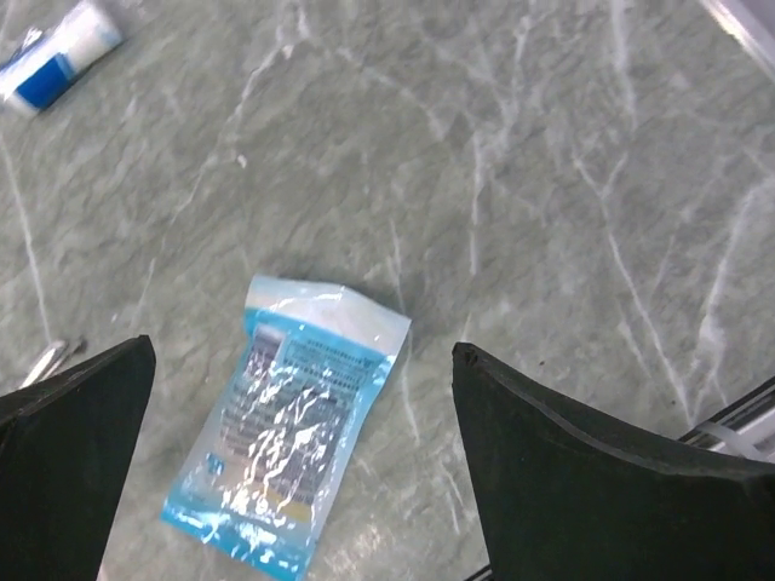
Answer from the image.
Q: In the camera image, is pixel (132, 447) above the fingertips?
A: no
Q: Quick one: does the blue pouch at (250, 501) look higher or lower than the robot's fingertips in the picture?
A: lower
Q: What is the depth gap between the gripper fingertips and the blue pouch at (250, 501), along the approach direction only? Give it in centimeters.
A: 2.2 cm
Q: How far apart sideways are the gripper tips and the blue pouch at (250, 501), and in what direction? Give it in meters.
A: left by 0.035 m
